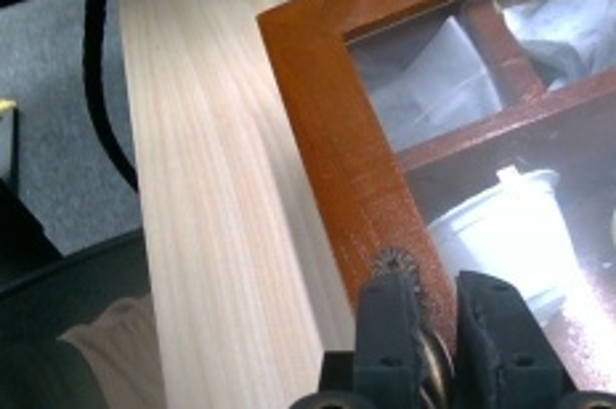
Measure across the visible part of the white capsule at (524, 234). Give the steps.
True size ≈ 3.1 cm
Edge pixels: (464, 202), (574, 262)
Size in the image = √((574 − 464)² + (262 − 202)²) = 125 px
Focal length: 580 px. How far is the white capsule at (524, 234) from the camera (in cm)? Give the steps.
Distance = focal length × true size ÷ size in the image = 580 × 3.1 ÷ 125 = 14.4 cm
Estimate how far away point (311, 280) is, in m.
0.208
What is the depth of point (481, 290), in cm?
10.0
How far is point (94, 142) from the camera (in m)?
1.284
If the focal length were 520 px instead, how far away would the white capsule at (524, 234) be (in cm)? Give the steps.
Distance = focal length × true size ÷ size in the image = 520 × 3.1 ÷ 125 = 12.9 cm
